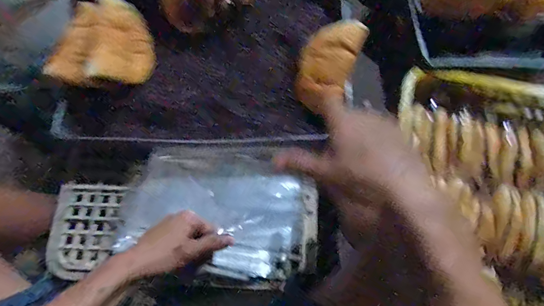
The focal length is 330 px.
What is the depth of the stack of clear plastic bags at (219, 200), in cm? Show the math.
Edge pixels: (121, 205), (304, 241)
Actual size ≈ 28.7 cm
Apparent size = √((304 − 121)² + (241 − 205)²) = 187 px
Depth = focal length × actual size / apparent size = 330 × 28.7 / 187 = 50.6 cm
